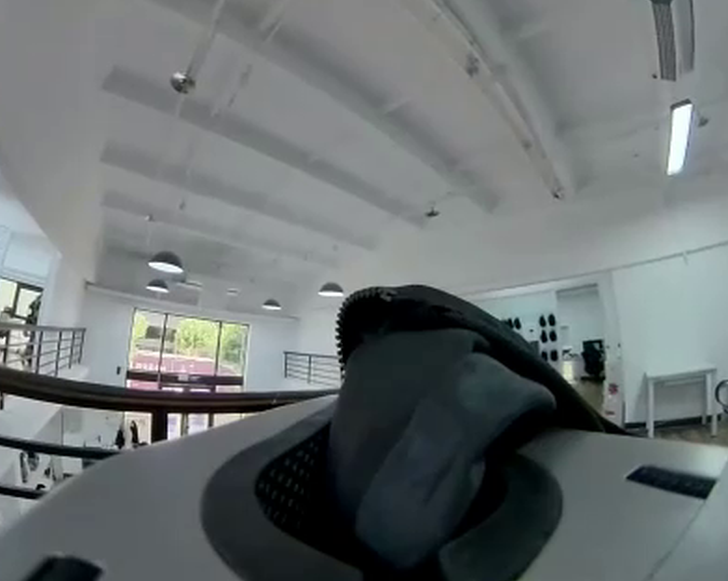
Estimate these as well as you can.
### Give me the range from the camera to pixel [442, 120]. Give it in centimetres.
274.3 cm

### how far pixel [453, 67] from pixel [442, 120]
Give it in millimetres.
715 mm

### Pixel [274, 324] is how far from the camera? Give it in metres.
7.872 m

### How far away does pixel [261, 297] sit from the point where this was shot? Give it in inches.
296.2 in

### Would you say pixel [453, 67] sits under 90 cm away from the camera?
no

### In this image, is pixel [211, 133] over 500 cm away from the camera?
no

